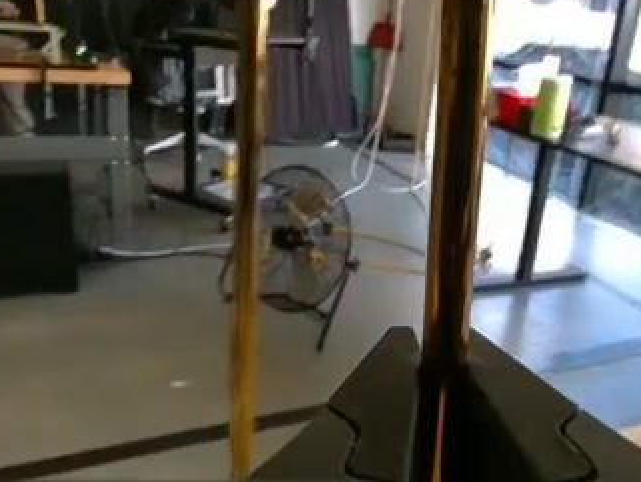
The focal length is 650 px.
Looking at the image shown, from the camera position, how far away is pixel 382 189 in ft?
14.11

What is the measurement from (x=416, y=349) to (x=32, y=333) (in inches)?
96.83

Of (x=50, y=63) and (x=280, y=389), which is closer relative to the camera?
(x=280, y=389)

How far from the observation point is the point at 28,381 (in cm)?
205.6

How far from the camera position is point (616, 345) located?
8.148 feet

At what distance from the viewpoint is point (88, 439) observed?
1.81 meters

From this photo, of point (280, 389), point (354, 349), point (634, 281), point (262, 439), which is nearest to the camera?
point (262, 439)

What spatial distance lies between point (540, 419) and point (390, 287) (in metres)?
2.82

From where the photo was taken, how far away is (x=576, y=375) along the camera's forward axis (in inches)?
88.82

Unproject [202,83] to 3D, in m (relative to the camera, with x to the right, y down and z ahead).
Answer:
(-0.626, -0.847, 3.527)

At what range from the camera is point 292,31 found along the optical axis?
135.26 inches

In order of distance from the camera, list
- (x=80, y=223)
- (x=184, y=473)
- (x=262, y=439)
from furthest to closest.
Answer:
(x=80, y=223), (x=262, y=439), (x=184, y=473)

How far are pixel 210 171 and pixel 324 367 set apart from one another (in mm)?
1796

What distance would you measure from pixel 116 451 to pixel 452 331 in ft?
6.08

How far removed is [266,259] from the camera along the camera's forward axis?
2508 mm

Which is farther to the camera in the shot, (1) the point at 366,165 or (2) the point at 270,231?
(1) the point at 366,165

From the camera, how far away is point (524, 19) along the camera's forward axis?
4.39 metres

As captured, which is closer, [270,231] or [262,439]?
[262,439]

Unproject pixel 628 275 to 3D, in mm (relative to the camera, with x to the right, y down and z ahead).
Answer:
(1588, 176, 3220)

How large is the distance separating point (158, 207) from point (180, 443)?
1969 mm

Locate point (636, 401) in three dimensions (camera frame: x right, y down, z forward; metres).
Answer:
(1.076, 0.545, 2.121)

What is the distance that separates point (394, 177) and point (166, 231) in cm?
195.0

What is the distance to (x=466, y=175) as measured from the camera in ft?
0.26
